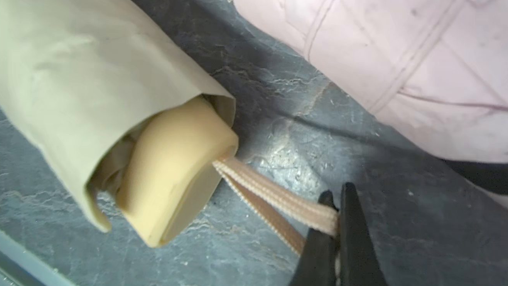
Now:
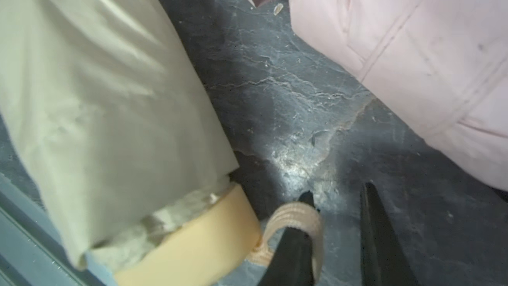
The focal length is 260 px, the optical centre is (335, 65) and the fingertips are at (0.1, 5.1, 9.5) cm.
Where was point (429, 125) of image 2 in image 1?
[373, 99]
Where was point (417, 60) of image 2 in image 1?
[353, 30]
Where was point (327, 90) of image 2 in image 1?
[285, 76]
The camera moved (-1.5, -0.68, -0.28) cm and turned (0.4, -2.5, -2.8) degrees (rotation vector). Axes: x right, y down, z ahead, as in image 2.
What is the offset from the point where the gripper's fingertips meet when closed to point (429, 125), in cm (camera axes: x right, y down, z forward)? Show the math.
In image 1: (373, 99)
Lens distortion: small
Without the rotation = (373, 99) rotated by (-0.4, 2.5, 2.8) degrees = (383, 103)
Disparity in x = 383 - 429 = -46 px
Pixels from centre = 383 - 335 = 48 px
Depth = (focal length · move right - pixels from centre · move ahead) / disparity = (260 · (-1.5) - 48 · (-0.28)) / (-46) = (-390 - (-13.44)) / (-46) = -376.56 / (-46) = 8.2 cm
Right of the camera = (x - centre x) · depth / focal length = (429 - 335) · 8.2 / 260 = 3.0 cm
Down from the camera = (y - centre y) · depth / focal length = (125 - 65) · 8.2 / 260 = 1.9 cm
From the fingertips = (right, down, depth) - fingertips = (3.0, 1.9, 8.2) - (0.1, 5.1, 9.5) = (2.9, -3.2, -1.3) cm
Is that point where the fingertips would close? no
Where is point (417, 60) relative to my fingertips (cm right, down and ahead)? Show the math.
In image 1: (353, 30)
Lens distortion: small
Without the rotation = (353, 30) rotated by (-0.4, 2.5, 2.8) degrees = (366, 33)
Disparity in x = 366 - 417 = -51 px
Pixels from centre = 366 - 335 = 31 px
Depth = (focal length · move right - pixels from centre · move ahead) / disparity = (260 · (-1.5) - 31 · (-0.28)) / (-51) = (-390 - (-8.68)) / (-51) = -381.32 / (-51) = 7.5 cm
Right of the camera = (x - centre x) · depth / focal length = (417 - 335) · 7.5 / 260 = 2.4 cm
Down from the camera = (y - centre y) · depth / focal length = (60 - 65) · 7.5 / 260 = -0.1 cm
From the fingertips = (right, down, depth) - fingertips = (2.4, -0.1, 7.5) - (0.1, 5.1, 9.5) = (2.3, -5.2, -2.0) cm
Is that point where the fingertips would close? no
